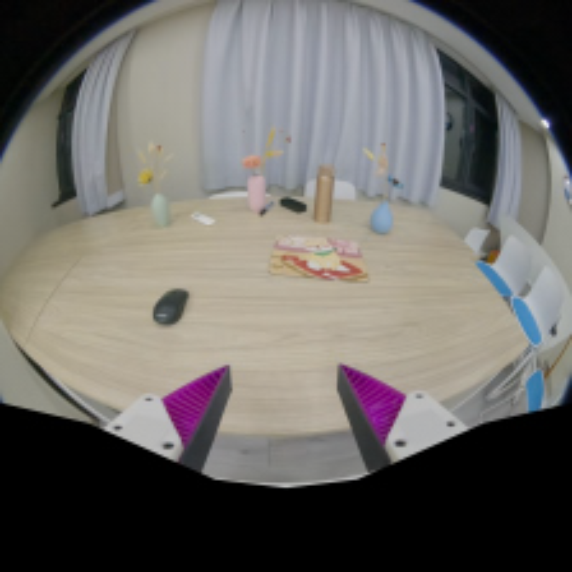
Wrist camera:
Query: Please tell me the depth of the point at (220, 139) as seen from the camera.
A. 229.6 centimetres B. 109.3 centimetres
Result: B.
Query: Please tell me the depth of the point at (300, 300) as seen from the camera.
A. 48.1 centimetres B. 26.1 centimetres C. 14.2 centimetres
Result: A.
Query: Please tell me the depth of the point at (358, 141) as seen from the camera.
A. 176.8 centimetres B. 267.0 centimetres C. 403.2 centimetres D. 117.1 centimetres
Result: D.
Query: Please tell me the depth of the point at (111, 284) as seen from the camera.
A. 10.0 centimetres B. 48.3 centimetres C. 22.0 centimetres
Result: B.
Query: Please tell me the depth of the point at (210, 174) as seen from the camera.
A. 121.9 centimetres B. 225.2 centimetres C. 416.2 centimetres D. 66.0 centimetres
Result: A.
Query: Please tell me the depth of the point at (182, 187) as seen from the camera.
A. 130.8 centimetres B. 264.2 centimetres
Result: A.
